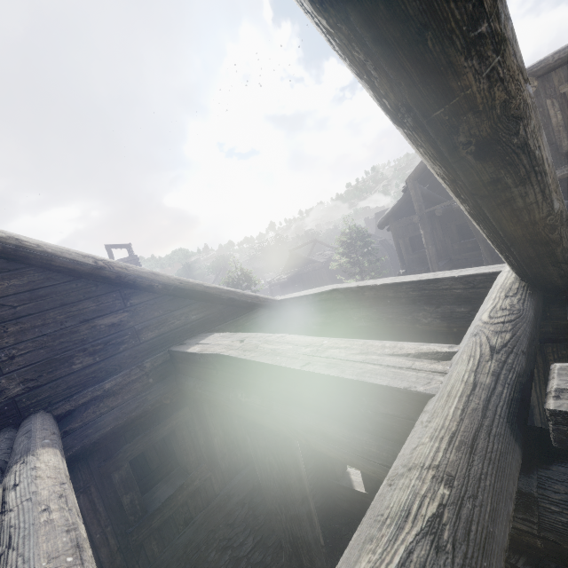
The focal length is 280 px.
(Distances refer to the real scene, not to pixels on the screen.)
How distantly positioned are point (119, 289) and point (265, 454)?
319 centimetres

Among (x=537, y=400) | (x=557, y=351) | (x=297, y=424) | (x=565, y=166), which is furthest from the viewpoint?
(x=565, y=166)

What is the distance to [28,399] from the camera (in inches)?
137

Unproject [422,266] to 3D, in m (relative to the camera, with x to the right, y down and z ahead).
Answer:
(7.82, -0.98, 16.09)

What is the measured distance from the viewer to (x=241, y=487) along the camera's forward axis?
5.44m

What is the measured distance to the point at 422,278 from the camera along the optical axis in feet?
12.9

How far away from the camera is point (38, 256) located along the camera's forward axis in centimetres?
372

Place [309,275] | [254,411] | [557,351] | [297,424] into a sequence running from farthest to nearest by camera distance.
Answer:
1. [309,275]
2. [557,351]
3. [254,411]
4. [297,424]

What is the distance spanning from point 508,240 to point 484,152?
0.95 metres

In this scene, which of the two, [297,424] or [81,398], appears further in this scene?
[81,398]

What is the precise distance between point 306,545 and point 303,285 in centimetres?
3506

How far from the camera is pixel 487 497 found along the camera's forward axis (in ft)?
3.27

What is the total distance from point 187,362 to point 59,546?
8.72 feet

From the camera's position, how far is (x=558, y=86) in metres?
7.79

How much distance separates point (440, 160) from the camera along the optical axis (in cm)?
132

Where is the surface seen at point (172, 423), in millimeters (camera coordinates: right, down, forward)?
(-1762, 2211, 4492)

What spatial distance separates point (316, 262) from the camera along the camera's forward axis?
117 feet

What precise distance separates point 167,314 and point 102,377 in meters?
1.26

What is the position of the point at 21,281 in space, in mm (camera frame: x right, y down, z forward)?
(-3369, -29, 3648)

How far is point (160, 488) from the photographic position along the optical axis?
467 centimetres

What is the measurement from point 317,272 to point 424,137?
114 feet

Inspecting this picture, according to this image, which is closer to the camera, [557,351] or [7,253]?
[557,351]

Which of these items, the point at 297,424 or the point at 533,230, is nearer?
the point at 533,230
